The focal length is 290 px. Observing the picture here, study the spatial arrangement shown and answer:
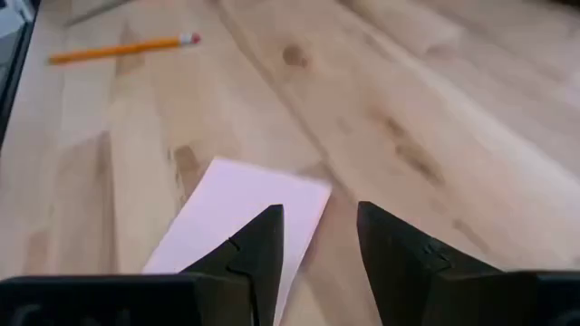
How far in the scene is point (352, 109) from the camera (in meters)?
0.183

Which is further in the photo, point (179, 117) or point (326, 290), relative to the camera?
point (179, 117)

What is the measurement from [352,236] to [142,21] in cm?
33.7

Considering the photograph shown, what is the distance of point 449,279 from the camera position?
54 millimetres

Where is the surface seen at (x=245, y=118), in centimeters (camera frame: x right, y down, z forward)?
(-3.4, -3.1, 20.0)

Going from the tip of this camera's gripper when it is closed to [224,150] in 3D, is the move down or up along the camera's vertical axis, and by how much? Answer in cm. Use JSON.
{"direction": "up", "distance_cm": 2.7}

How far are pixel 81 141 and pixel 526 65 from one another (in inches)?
12.30

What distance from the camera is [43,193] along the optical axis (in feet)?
0.665

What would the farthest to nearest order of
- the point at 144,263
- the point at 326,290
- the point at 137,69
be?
the point at 137,69 > the point at 144,263 > the point at 326,290

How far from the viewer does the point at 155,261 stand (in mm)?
151

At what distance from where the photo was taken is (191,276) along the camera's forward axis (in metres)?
0.036

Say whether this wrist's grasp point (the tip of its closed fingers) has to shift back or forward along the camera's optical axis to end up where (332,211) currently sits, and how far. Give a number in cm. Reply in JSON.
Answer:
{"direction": "forward", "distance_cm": 3.8}

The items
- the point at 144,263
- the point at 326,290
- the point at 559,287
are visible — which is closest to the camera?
the point at 559,287

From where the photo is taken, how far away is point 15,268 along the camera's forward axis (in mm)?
171

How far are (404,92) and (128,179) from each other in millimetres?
185

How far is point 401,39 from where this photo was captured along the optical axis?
0.213 meters

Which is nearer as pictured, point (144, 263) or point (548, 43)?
point (144, 263)

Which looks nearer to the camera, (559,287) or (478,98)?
(559,287)

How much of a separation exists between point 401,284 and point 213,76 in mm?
216

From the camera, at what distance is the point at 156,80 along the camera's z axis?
25.4cm

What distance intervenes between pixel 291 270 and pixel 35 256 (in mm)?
158

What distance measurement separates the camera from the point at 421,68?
0.626 feet

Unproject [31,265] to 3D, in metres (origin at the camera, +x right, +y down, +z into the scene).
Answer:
(-0.154, 0.060, 0.170)

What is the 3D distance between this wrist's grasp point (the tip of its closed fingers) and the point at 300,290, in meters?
0.043

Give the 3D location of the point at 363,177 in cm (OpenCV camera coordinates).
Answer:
(3.6, 0.8, 15.3)

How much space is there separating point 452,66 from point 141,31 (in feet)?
1.002

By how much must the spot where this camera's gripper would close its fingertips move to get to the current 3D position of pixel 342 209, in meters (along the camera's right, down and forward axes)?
(0.012, 0.004, 0.037)
